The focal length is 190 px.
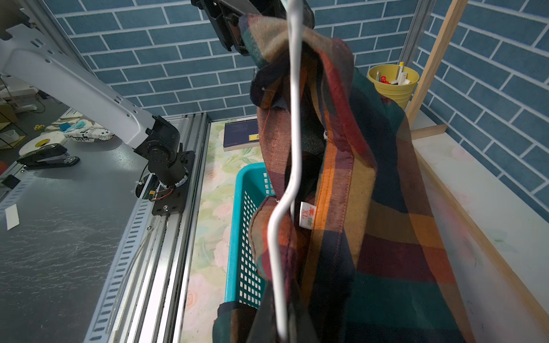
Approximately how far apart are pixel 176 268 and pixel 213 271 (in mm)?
73

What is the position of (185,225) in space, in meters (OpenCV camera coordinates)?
(-0.204, 0.098, 0.430)

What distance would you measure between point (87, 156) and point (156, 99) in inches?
10.54

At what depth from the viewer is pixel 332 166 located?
0.389 ft

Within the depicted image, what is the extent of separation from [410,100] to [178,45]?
0.65m

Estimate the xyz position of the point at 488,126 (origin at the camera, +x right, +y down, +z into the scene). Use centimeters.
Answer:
(52.1, -12.0, 47.5)

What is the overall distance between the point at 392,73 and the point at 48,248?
2.961 ft

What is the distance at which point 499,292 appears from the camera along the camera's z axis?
317 mm

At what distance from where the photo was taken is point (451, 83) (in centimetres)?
54.0

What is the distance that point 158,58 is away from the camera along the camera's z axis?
1.893 feet

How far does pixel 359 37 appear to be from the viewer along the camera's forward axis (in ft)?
1.99

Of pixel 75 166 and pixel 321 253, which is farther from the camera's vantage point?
pixel 75 166

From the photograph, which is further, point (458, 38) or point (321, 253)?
point (458, 38)

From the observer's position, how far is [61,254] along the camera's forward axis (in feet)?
1.33

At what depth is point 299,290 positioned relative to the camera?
85 millimetres

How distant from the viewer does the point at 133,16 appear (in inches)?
19.90
